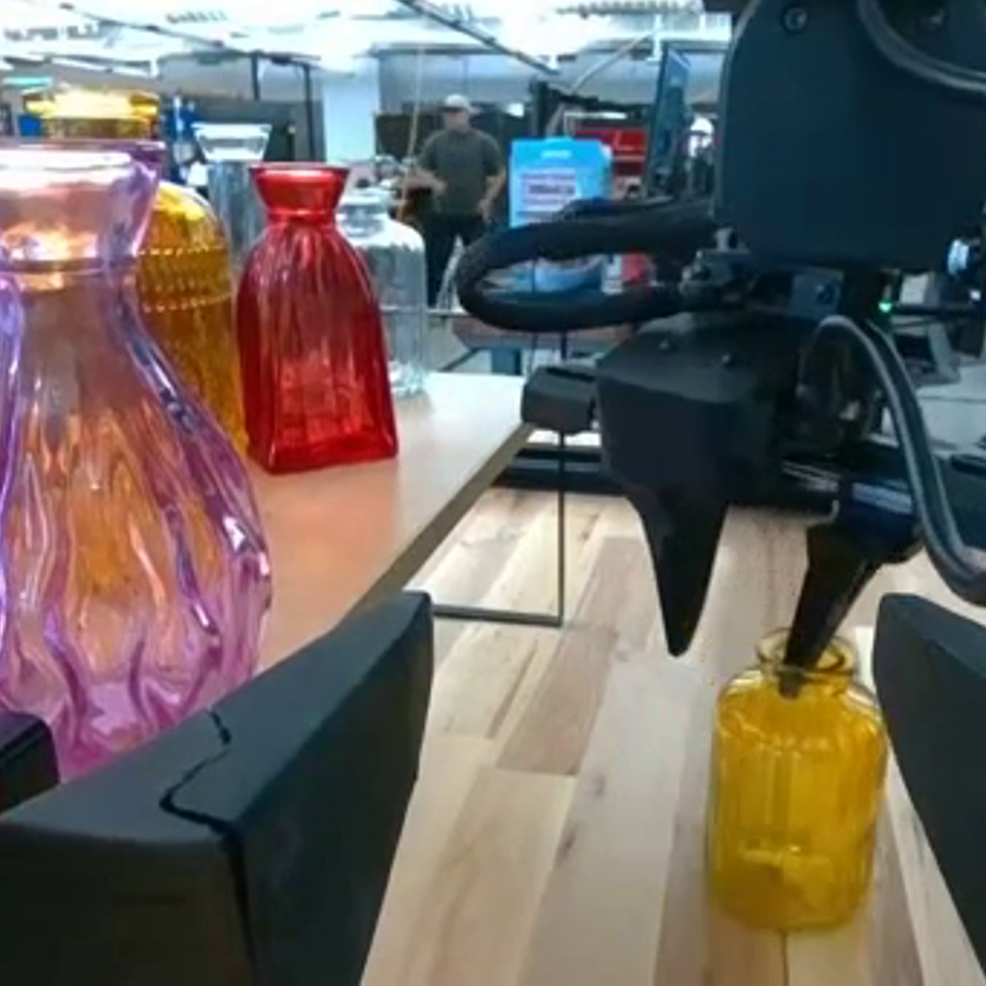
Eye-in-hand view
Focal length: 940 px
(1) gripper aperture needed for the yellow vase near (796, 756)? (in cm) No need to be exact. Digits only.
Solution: 6
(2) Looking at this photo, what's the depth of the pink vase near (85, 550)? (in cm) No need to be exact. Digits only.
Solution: 15
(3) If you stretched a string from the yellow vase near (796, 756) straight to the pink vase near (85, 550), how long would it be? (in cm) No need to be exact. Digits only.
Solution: 23
